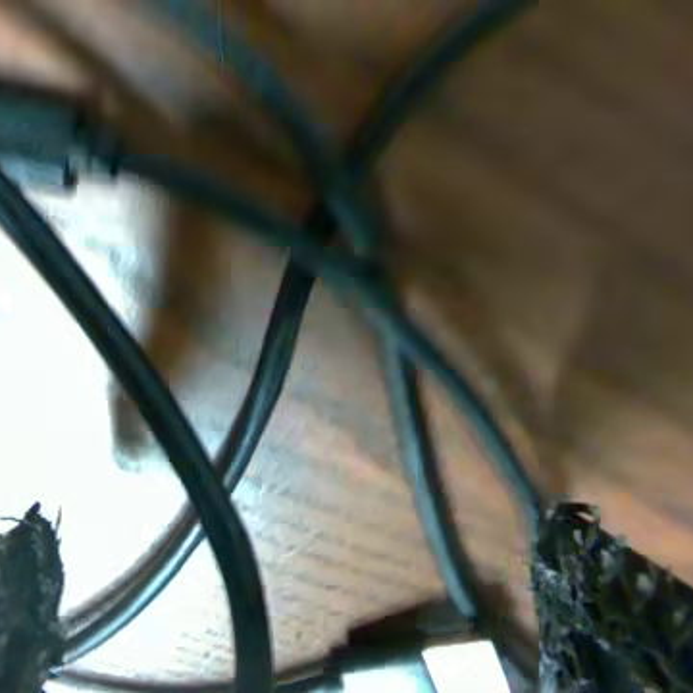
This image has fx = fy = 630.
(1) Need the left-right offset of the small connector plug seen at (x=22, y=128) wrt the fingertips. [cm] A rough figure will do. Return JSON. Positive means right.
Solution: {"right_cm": -4}
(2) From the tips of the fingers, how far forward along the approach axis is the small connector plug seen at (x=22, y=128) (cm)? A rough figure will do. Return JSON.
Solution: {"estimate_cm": 2}
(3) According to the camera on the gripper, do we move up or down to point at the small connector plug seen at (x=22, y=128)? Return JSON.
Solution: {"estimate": "up"}
